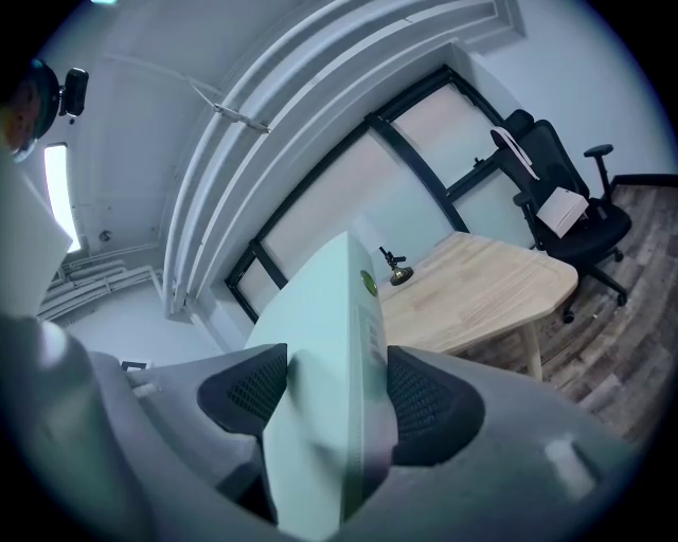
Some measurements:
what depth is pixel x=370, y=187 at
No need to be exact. about 1.16 meters
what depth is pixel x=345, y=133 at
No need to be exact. about 1.01 meters
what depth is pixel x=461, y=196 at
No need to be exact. about 0.93 meters
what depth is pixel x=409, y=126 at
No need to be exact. about 0.89 meters
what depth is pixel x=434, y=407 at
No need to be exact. about 0.05 meters
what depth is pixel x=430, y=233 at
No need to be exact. about 1.10 meters
